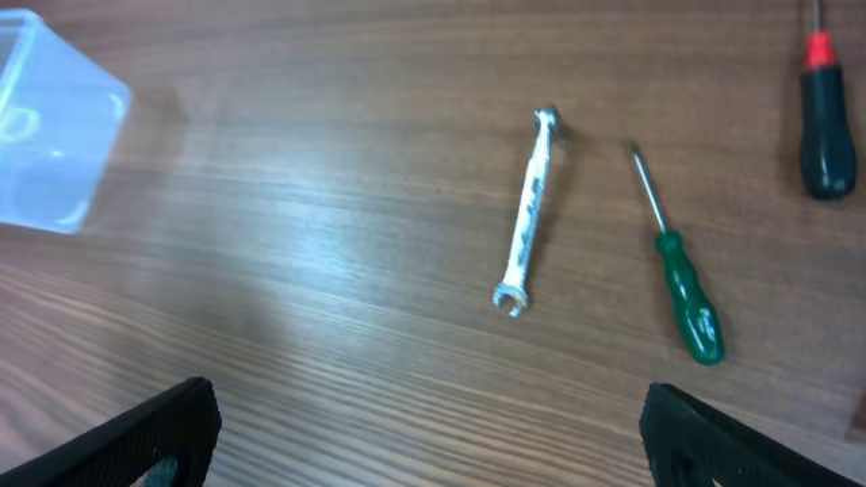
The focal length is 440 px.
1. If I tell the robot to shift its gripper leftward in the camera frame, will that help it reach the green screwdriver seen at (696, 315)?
no
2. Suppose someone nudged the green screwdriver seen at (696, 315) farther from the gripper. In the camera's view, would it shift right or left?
right
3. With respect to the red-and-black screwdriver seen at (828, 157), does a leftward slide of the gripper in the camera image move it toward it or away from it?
away from it
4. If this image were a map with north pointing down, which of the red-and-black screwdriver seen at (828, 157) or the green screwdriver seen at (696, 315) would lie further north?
the green screwdriver
